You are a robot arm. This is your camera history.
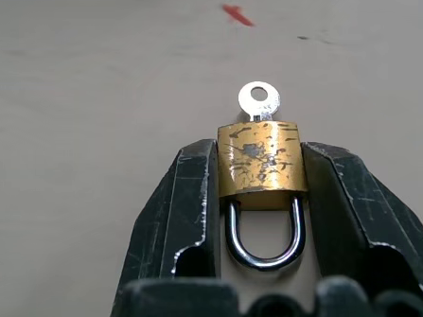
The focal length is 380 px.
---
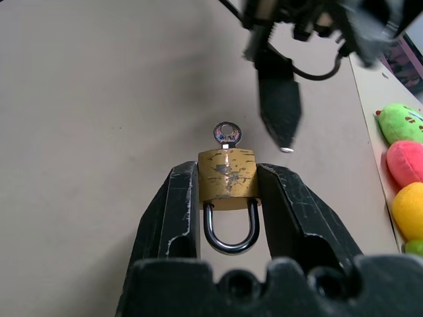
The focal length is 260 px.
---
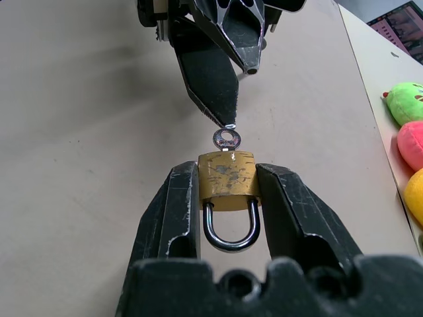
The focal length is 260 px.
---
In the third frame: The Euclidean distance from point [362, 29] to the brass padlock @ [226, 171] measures 63.2 cm.
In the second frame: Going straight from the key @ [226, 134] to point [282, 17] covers 8.2 cm.
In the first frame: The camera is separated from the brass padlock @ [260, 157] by 9.8 cm.
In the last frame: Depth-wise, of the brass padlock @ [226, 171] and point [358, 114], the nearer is the brass padlock @ [226, 171].
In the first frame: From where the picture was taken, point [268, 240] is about 10.0 cm away.
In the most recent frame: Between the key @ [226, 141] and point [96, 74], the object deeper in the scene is point [96, 74].
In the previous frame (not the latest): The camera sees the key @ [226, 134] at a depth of 12.3 cm.
